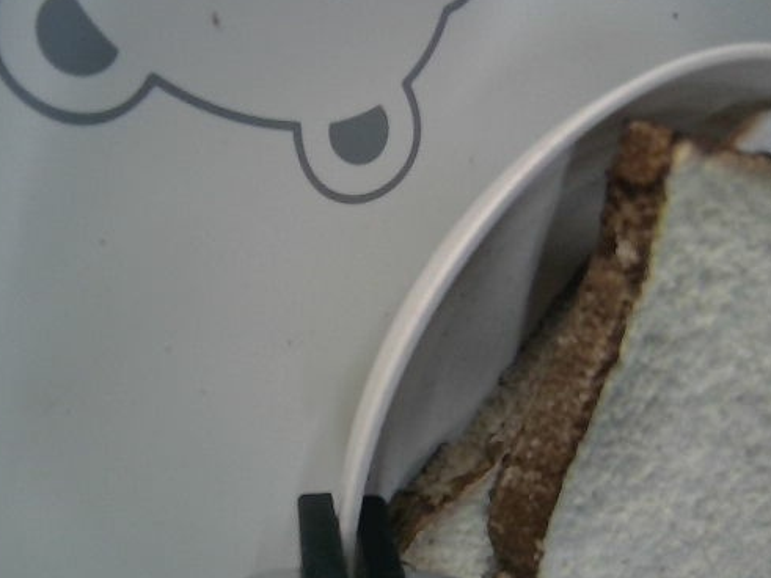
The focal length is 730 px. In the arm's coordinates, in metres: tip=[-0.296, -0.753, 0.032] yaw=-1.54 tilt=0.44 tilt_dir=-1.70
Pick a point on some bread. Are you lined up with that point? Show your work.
Bread: at (621, 498)
Spot straight below the gripper: (277, 483)
Gap right in the picture ≈ 0.061 m
Gap up in the picture ≈ 0.006 m (as if seen from straight overhead; perspective puts the point's pixel below the landing spot)
Picture right, in the arm's axes = (cos(yaw), sin(yaw)) = (cos(-1.54), sin(-1.54)) = (0.031, -1.000)
Picture up, in the arm's axes = (-sin(yaw), cos(yaw)) = (1.000, 0.031)
Move = gap right × picture right + gap up × picture up = 0.061 × (0.031, -1.000) + 0.006 × (1.000, 0.031) = (0.008, -0.061) m
Goal = tip + move = (-0.296, -0.753) + (0.008, -0.061) = (-0.288, -0.814) m
Length of the move = √(0.008² + (-0.061)²) = 0.062 m
Lined up (within 0.02 m)? 0.062 ≥ 0.02, so no
